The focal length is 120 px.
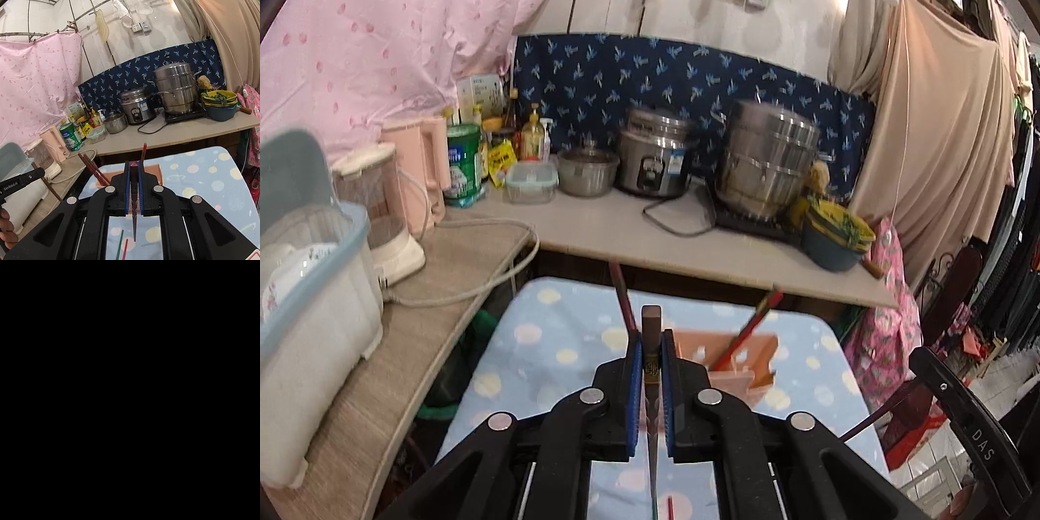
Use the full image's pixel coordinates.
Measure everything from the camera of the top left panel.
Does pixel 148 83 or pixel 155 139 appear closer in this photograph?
pixel 155 139

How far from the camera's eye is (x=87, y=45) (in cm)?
111.1

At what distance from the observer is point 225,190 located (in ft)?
0.885

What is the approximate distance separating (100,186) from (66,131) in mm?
680

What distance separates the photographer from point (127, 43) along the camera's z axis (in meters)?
1.034

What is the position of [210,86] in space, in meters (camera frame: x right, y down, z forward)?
(0.622, -0.347, 0.769)

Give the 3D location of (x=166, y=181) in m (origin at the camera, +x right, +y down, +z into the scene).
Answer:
(0.136, 0.194, 0.429)

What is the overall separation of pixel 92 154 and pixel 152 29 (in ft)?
4.074

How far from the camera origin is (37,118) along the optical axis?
0.747 metres

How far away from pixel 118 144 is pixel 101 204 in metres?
0.720

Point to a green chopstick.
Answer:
[119,246]

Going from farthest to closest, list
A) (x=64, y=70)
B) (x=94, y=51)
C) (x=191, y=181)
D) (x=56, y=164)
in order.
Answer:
(x=94, y=51) > (x=64, y=70) > (x=56, y=164) > (x=191, y=181)

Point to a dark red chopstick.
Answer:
(133, 210)

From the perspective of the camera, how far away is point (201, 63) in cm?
83.3

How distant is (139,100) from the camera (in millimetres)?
887

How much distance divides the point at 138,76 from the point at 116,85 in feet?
0.782

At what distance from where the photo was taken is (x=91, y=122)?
1.141 meters

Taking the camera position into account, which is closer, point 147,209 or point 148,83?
point 147,209

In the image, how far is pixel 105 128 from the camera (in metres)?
0.998
